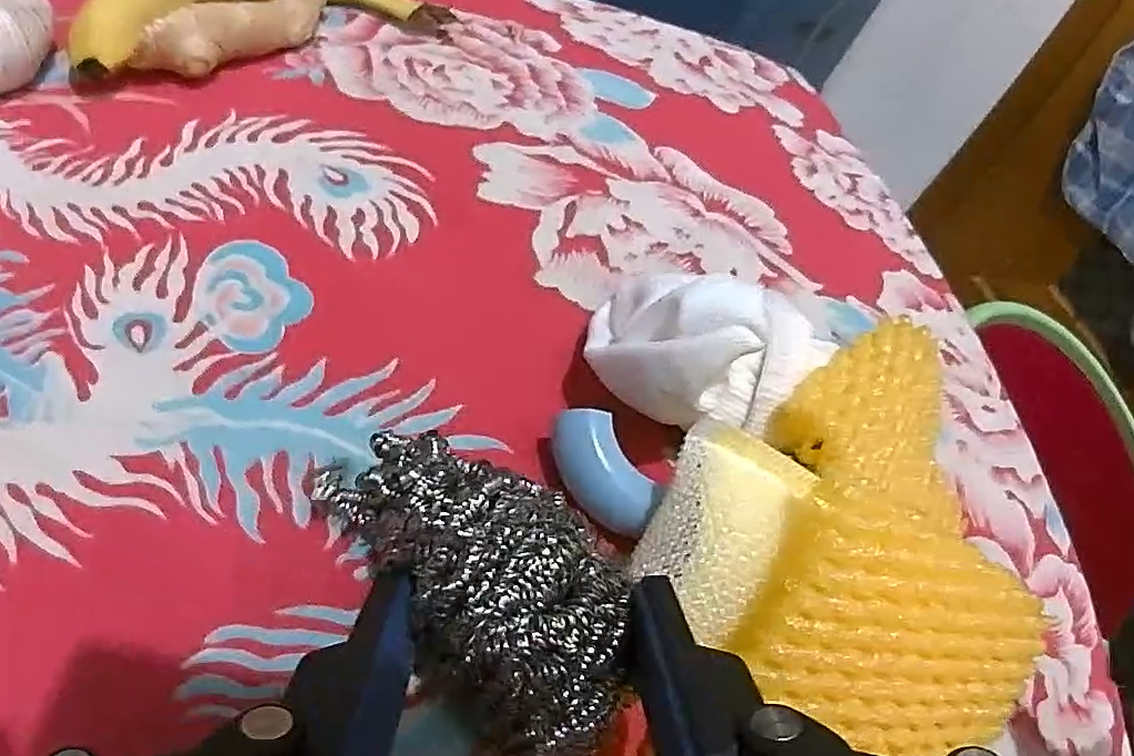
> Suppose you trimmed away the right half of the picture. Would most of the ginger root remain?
Yes.
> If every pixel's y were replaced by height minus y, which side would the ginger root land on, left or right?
Left.
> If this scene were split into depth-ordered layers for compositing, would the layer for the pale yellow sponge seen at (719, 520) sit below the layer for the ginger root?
No.
